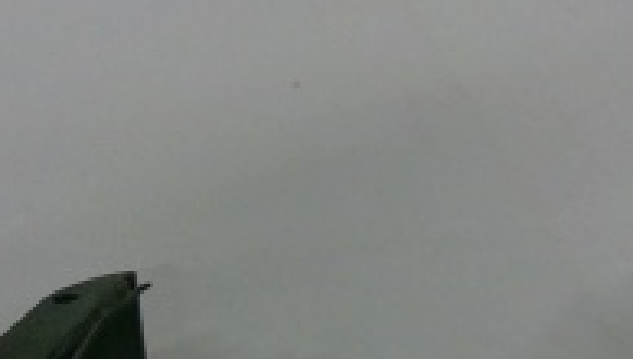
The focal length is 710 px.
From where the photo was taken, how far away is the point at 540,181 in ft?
0.41

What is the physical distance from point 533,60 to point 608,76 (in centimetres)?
1.5

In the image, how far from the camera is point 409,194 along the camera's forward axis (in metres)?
0.12

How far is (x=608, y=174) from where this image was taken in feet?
0.41

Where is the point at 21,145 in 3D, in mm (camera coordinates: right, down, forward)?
(-53, -6, 133)

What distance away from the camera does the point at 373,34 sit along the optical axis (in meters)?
0.15

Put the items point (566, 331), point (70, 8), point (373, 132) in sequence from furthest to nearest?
point (70, 8)
point (373, 132)
point (566, 331)

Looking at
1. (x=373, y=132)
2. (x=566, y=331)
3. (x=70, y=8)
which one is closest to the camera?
(x=566, y=331)

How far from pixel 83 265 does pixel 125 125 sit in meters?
0.03

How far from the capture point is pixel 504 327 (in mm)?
107

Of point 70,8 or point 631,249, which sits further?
point 70,8

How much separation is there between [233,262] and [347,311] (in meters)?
0.02

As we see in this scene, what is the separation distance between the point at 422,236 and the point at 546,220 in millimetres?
22

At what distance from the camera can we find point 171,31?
0.15 metres

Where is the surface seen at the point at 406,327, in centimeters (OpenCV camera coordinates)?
(1.4, 2.3, 10.8)

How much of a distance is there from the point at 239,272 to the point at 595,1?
0.09m

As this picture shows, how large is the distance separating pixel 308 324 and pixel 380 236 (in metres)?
0.02

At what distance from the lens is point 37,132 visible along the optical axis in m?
0.14

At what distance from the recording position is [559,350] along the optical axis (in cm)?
10.5

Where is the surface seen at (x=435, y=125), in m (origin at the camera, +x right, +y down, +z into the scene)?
(0.022, -0.010, 0.132)

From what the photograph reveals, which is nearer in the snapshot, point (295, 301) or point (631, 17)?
point (295, 301)

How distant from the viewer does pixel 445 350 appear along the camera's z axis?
0.347ft

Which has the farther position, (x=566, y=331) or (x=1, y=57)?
(x=1, y=57)
